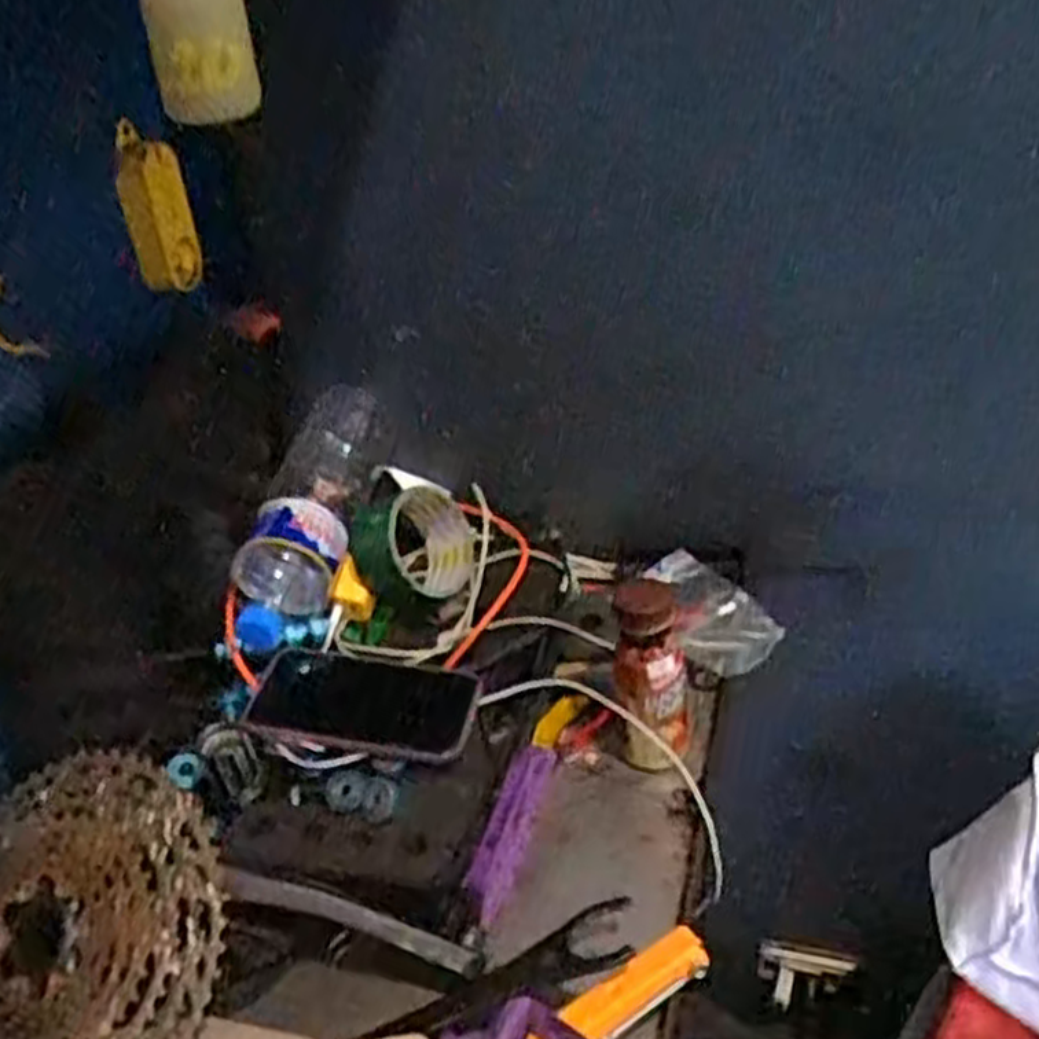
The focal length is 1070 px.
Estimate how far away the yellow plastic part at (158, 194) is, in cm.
78.2
